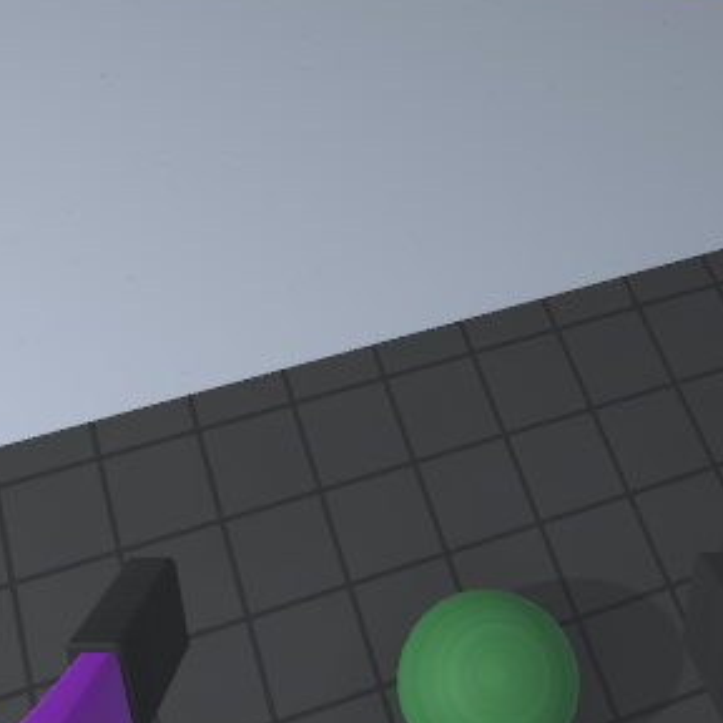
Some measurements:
### Let me check the distance from the spot at (x=465, y=440) to the ball seen at (x=488, y=684). Use centimetres.
11.7 centimetres

### Between the spot at (x=69, y=41) and the spot at (x=581, y=327), how far is it (centimetres)?
29.0 centimetres

### The ball seen at (x=488, y=684) and the spot at (x=247, y=252): which one is nearer to the camera?
the ball seen at (x=488, y=684)

### Give me the depth of the spot at (x=581, y=327). Use centimetres.
32.7 centimetres

